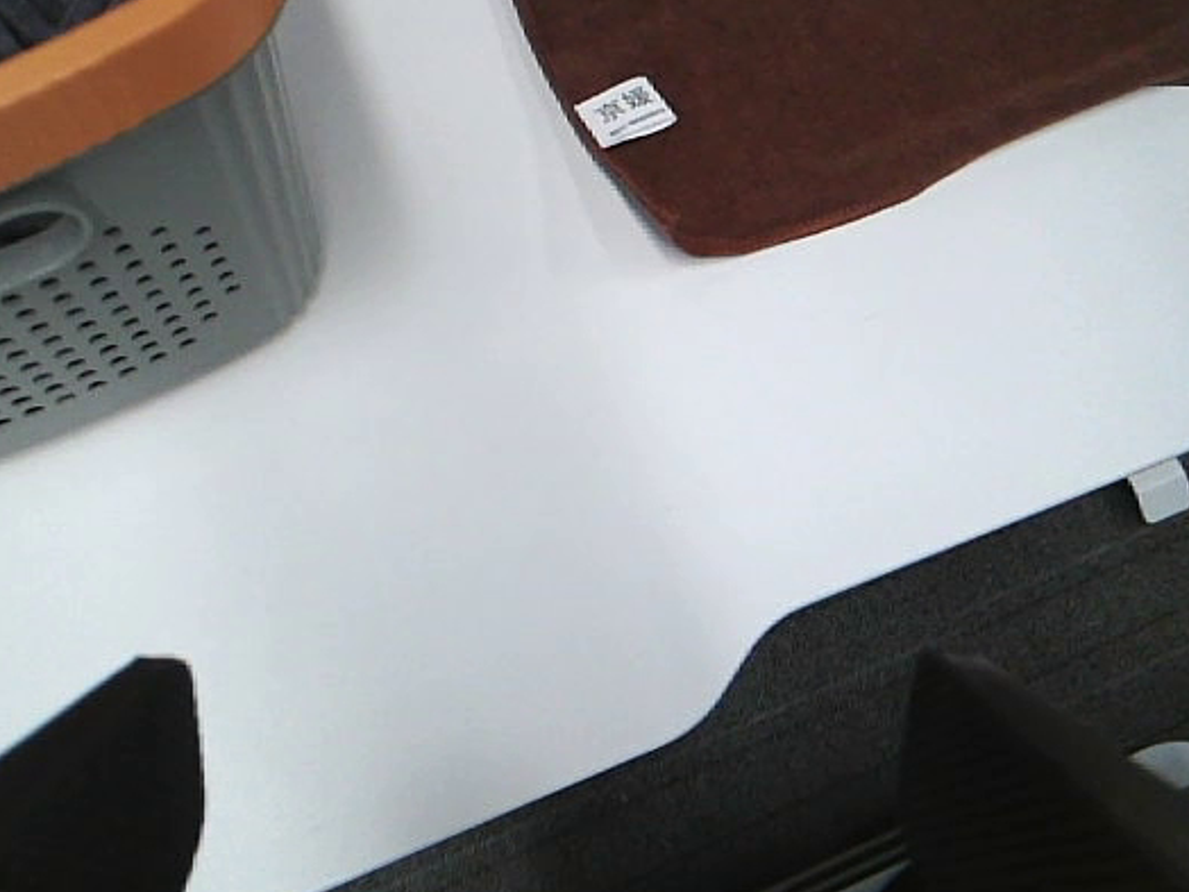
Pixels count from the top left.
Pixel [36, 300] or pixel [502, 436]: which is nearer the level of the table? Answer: pixel [502, 436]
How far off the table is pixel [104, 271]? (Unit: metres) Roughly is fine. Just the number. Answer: 0.10
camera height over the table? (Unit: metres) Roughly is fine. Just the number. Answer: 0.39
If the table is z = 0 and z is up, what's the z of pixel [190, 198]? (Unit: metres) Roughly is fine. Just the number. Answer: 0.12
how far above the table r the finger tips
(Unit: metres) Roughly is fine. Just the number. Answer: 0.26
